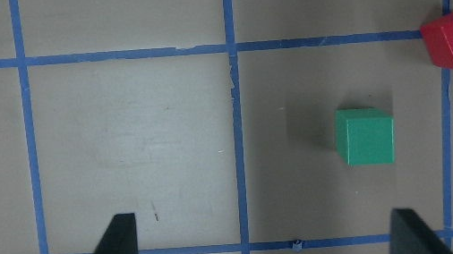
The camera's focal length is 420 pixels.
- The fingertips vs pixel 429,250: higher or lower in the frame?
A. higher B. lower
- A
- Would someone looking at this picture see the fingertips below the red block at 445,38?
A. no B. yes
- B
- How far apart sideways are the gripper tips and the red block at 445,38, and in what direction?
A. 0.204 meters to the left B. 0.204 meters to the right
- B
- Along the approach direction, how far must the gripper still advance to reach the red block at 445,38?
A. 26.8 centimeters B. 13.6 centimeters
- A
